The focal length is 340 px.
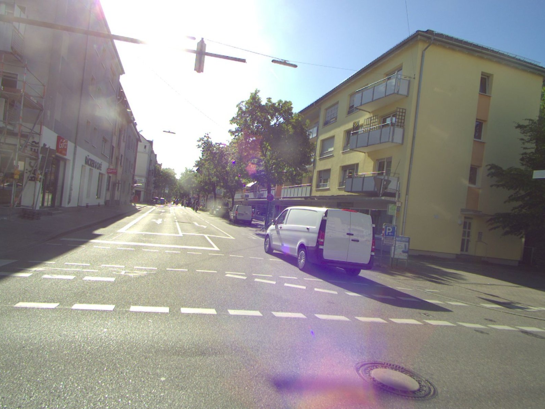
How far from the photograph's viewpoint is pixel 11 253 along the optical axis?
775cm

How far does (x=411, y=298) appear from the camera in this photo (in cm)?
836

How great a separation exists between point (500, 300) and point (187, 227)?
16.7 meters

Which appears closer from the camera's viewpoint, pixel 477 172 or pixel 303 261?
pixel 303 261

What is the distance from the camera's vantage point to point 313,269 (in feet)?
31.3

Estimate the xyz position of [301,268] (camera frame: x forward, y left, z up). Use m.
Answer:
(10.15, -0.85, -1.85)

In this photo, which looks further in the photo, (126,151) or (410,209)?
(126,151)

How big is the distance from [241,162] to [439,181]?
1492 centimetres

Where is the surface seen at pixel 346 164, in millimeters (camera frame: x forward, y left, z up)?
(26333, -5669, 2929)

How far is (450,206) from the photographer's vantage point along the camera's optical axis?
20800 mm

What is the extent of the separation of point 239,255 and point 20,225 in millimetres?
7966

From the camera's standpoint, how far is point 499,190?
21.9 m

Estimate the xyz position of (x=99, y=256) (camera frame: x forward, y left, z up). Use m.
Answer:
(8.56, 4.54, -1.31)

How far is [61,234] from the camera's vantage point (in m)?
11.4

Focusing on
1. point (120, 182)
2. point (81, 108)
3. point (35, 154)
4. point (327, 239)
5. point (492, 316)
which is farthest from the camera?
point (120, 182)

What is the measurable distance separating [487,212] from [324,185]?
1219cm

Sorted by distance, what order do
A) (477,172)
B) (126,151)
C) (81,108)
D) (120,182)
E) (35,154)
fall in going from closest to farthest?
(35,154), (81,108), (477,172), (120,182), (126,151)

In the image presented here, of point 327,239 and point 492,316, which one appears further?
point 327,239

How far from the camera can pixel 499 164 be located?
21.9 m

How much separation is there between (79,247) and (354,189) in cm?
1693

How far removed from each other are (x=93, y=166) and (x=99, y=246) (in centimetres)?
1631

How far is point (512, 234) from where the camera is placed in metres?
19.0

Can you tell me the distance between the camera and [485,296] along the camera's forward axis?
1025 cm
